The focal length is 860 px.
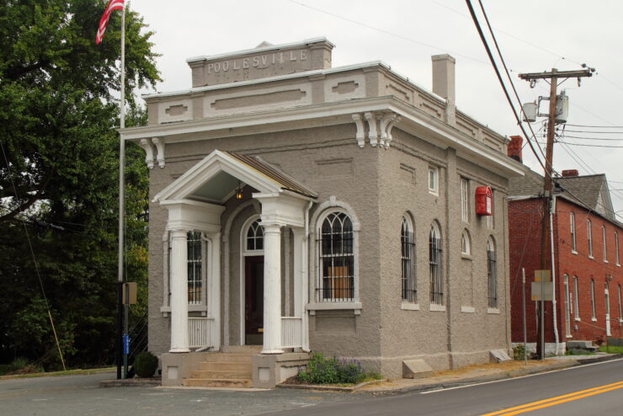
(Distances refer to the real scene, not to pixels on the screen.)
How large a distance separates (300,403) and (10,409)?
5.51 metres

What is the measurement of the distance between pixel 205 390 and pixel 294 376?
1.98m

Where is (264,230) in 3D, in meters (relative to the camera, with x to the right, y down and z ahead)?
(-1.06, 0.50, 19.34)

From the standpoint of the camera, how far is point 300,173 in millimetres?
20781

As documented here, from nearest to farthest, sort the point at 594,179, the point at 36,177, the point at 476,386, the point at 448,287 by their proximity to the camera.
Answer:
the point at 476,386, the point at 448,287, the point at 36,177, the point at 594,179

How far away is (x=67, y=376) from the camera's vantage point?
88.3 ft

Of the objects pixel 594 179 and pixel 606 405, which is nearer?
pixel 606 405

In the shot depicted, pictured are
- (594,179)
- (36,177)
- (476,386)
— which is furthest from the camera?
(594,179)

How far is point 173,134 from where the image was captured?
22078 millimetres

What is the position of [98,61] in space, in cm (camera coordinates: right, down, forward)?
(-803, -552, 3234)

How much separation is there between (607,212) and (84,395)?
3216 cm

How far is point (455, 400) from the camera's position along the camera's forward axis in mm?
15312

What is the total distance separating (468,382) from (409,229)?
412 centimetres

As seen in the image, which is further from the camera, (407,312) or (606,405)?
(407,312)

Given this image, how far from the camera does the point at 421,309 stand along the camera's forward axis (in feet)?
70.8

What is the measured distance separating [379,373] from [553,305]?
52.1ft

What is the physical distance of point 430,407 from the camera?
14203 mm

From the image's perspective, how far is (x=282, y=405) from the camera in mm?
15352

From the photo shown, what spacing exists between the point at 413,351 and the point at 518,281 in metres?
14.8

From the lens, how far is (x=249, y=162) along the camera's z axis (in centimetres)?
2052

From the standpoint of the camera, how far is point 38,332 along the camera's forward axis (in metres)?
30.1

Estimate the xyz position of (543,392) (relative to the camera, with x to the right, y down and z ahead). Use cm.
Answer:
(446, 356, 1648)

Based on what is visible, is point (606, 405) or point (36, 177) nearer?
point (606, 405)
